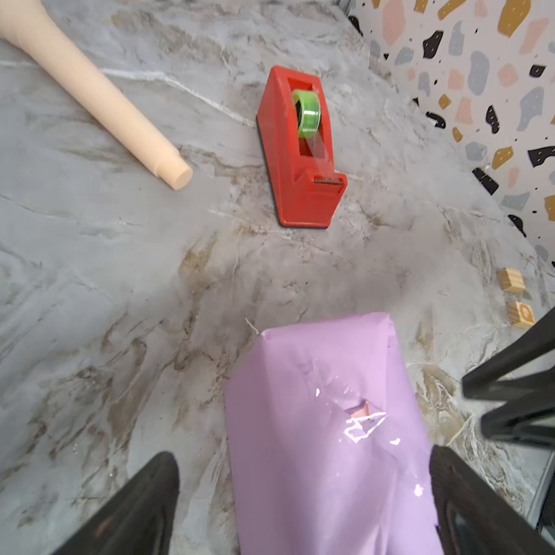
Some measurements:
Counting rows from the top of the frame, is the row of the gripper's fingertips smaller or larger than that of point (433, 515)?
Smaller.
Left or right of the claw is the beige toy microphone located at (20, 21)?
Left.
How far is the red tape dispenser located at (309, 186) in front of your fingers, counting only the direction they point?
About 0.242 m.
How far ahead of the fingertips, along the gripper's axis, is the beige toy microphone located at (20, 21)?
About 0.276 m.
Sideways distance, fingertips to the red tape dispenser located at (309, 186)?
0.008 m right.
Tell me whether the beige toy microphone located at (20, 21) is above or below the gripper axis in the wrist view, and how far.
0.163 m up.
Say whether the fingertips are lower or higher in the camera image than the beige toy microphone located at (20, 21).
Lower.
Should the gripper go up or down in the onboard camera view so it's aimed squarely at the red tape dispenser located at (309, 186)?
Up.
